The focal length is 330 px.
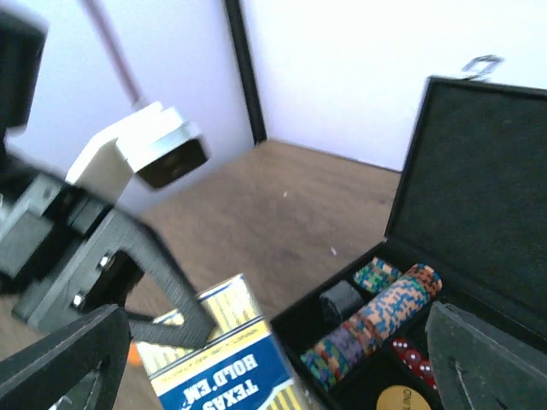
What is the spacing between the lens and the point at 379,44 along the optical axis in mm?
566

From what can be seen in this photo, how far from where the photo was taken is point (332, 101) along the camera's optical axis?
27.52 inches

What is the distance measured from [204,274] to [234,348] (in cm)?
34.1

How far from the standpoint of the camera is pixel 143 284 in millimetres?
506

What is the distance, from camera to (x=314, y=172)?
2.269ft

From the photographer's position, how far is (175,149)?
0.602 ft

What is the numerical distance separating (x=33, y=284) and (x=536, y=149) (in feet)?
1.29

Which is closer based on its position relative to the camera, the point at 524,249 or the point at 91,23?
the point at 524,249

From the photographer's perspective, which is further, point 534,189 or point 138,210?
point 138,210

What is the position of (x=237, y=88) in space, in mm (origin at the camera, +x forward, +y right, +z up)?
(829, -86, 290)

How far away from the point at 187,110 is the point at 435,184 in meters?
0.56

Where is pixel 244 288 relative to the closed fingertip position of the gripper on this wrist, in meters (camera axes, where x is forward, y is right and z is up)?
(0.084, -0.016, -0.010)

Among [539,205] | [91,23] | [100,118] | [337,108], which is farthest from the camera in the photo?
[337,108]

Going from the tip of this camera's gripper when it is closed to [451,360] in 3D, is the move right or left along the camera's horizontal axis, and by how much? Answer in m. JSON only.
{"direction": "right", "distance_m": 0.043}

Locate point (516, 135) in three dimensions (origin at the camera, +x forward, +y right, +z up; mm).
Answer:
(312, 231, 66)

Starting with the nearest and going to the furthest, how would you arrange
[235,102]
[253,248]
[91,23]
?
[253,248] < [91,23] < [235,102]

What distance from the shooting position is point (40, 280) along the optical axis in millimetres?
157

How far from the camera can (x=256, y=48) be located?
0.78 m

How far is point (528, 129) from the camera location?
0.30 metres

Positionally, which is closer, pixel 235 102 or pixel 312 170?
pixel 312 170

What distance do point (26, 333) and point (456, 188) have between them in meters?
0.59

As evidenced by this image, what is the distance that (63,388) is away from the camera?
68mm

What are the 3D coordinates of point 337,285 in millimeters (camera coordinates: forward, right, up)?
(389, 76, -94)

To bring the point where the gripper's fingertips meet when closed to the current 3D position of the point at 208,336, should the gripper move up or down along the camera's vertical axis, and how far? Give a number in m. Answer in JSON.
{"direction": "down", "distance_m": 0.033}

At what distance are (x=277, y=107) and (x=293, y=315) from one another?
0.58 meters

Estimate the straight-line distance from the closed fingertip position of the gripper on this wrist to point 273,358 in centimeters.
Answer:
8.7

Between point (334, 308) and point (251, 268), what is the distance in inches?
6.21
